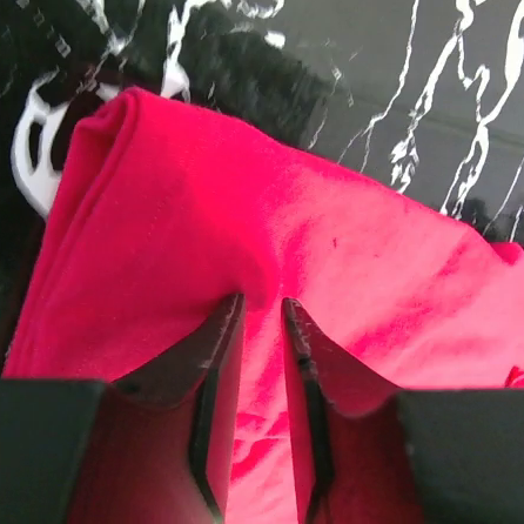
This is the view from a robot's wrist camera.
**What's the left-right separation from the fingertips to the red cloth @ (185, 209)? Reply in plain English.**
Close to 0.018 meters to the left.

